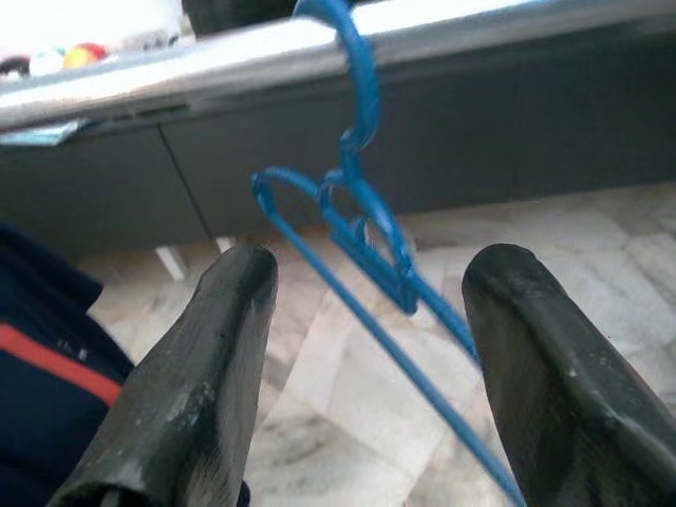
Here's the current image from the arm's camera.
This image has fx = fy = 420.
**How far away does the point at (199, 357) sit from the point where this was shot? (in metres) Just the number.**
0.061

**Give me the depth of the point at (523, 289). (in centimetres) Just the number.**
7.8

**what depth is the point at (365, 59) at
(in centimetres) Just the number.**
12.2

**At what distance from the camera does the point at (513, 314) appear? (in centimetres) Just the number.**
7.6

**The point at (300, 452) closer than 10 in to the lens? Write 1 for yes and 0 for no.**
0

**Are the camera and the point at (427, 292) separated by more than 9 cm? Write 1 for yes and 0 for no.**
1

